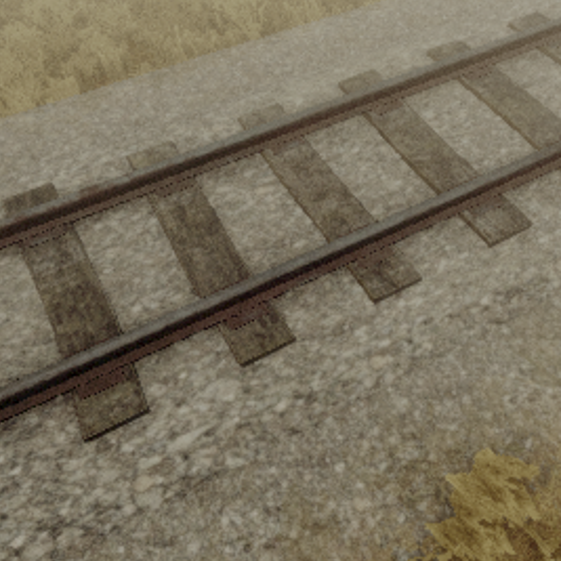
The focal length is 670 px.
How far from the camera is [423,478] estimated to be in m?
4.30

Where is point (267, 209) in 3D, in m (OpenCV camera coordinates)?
(-0.07, -0.61, 5.70)

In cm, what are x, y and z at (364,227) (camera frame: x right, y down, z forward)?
(68, -41, 516)

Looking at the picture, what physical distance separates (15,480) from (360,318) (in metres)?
2.45

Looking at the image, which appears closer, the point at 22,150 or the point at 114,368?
the point at 114,368

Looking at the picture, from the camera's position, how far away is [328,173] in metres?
5.83

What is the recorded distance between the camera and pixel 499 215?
17.5ft

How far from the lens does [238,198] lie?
583cm

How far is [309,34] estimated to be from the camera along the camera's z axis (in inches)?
299

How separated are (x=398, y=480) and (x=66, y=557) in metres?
2.06

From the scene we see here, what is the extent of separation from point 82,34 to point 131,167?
322cm

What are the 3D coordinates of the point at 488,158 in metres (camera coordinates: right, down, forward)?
(1.90, -1.11, 5.84)

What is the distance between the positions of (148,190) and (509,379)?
3.34 m

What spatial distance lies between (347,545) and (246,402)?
3.71ft

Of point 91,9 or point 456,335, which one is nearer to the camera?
point 456,335

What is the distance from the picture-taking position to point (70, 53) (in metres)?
8.41

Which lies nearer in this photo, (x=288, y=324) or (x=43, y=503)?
(x=43, y=503)

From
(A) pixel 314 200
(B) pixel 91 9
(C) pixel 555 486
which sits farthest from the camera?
(B) pixel 91 9

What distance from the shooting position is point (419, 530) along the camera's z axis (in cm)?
416

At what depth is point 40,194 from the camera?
600cm

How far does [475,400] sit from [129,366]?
241 cm

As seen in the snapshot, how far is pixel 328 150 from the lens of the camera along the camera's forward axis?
6.10 meters

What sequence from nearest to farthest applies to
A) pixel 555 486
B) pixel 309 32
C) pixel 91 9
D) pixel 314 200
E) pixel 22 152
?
1. pixel 555 486
2. pixel 314 200
3. pixel 22 152
4. pixel 309 32
5. pixel 91 9
